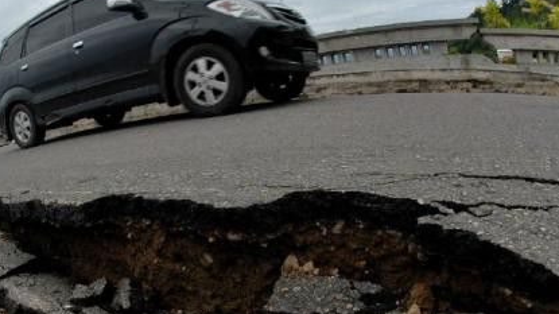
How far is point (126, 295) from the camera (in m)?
3.10
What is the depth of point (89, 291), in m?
3.22
